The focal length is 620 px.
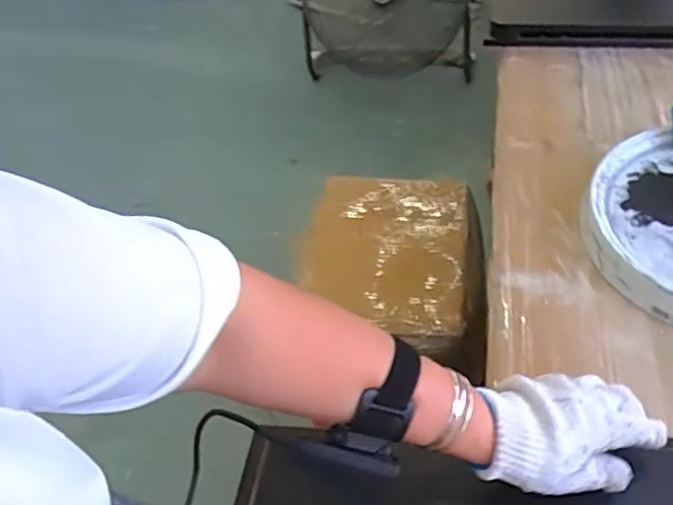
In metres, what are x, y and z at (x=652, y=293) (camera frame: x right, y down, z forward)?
(0.306, 0.040, 0.566)

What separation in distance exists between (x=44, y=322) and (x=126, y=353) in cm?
4.5

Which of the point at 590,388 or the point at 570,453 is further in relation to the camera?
the point at 590,388

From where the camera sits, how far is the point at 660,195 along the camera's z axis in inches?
26.41

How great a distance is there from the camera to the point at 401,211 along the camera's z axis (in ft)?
3.089

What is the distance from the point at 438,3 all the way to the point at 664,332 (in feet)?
6.365

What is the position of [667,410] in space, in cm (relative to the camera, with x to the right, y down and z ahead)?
(29.8, 14.2, 51.6)

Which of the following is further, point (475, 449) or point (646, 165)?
point (646, 165)

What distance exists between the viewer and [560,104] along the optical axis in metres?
0.822

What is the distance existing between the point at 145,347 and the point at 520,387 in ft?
0.857

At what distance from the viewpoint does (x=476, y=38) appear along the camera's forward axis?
228.0cm

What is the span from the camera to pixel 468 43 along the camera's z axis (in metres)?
2.278

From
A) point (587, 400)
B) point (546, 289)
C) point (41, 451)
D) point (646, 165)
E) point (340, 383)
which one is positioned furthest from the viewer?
point (646, 165)

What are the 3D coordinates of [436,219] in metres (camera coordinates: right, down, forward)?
(0.154, -0.048, 0.925)

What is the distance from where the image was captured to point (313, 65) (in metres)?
2.398

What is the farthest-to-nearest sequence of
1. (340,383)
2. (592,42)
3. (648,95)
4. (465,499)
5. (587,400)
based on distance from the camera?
1. (592,42)
2. (648,95)
3. (465,499)
4. (587,400)
5. (340,383)

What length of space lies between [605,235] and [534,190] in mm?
115

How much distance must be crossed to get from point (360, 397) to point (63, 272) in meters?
0.187

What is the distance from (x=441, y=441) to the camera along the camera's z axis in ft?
1.302

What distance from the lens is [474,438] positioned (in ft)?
1.290

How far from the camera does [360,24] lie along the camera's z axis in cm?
237.1

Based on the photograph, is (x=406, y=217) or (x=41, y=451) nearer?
(x=41, y=451)

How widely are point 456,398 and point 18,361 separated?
0.258 m
